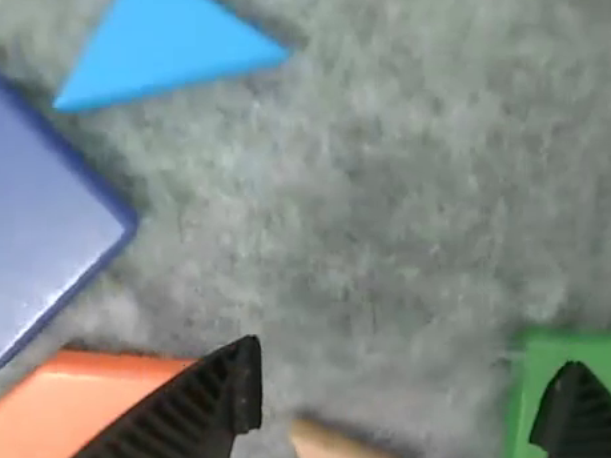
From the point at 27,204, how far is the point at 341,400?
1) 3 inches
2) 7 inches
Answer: 1)
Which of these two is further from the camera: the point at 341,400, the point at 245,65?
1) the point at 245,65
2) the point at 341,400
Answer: 2)
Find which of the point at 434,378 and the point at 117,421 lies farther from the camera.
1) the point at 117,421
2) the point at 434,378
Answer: 2)
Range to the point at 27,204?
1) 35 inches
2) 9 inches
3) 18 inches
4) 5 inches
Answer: 4)
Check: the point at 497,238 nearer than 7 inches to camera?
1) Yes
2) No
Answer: 1)
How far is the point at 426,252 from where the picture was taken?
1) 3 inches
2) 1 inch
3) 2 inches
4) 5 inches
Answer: 4)
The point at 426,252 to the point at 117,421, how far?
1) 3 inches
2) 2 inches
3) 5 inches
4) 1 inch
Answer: 1)
